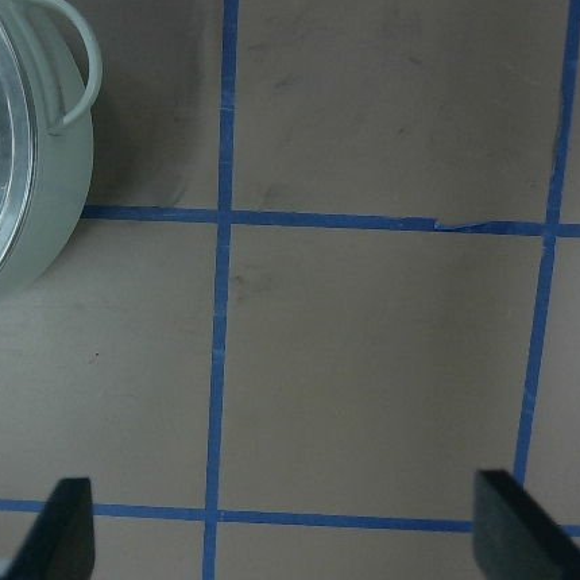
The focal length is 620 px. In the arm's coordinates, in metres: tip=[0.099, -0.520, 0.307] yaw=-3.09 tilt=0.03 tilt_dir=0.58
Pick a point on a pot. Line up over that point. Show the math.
Pot: at (62, 190)
Where the gripper would land: (260, 289)
Error right in the image ~ -0.118 m
Error up in the image ~ 0.075 m
Image right, in the arm's axes = (cos(yaw), sin(yaw)) = (cos(-3.09), sin(-3.09)) = (-0.999, -0.052)
Image up, in the arm's axes = (-sin(yaw), cos(yaw)) = (0.052, -0.999)
Move = error right * image right + error up * image up = -0.118 * (-0.999, -0.052) + 0.075 * (0.052, -0.999) = (0.122, -0.069) m
New position = tip + move = (0.099, -0.520) + (0.122, -0.069) = (0.221, -0.589) m
Distance to move = sqrt(0.122**2 + (-0.069)**2) = 0.140 m
Lined up before moving (within 0.02 m)? 0.140 >= 0.02, so no
